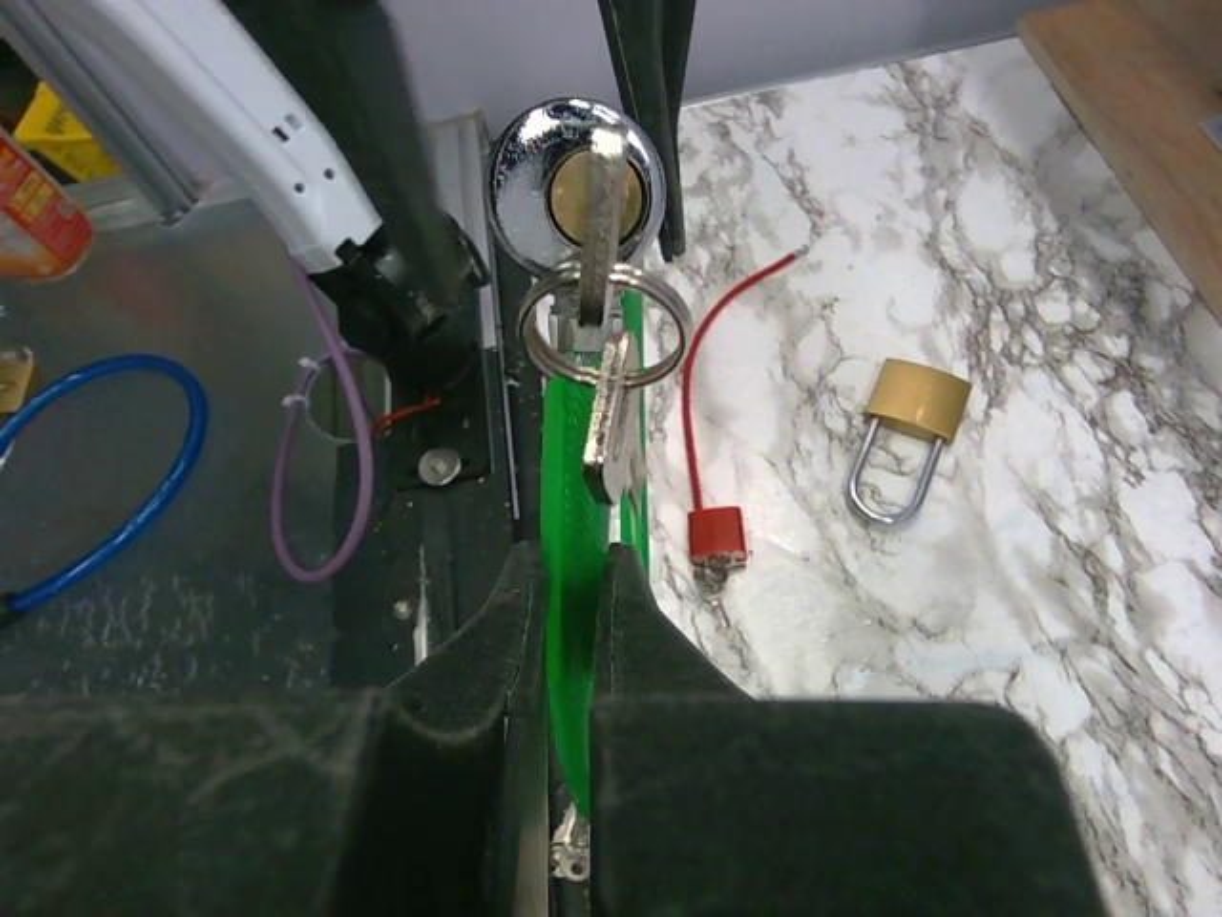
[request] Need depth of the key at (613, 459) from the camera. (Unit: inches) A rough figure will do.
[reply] 5 in.
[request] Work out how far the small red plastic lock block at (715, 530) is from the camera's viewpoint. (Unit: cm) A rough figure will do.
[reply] I'd say 45 cm.
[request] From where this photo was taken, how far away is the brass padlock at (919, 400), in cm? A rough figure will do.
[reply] It's roughly 48 cm from the lens.
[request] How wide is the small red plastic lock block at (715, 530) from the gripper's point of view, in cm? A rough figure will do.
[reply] roughly 3 cm
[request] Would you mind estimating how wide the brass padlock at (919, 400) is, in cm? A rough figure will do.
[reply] My estimate is 4 cm.
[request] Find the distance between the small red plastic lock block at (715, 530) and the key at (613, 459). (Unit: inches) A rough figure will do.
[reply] 13 in or so.
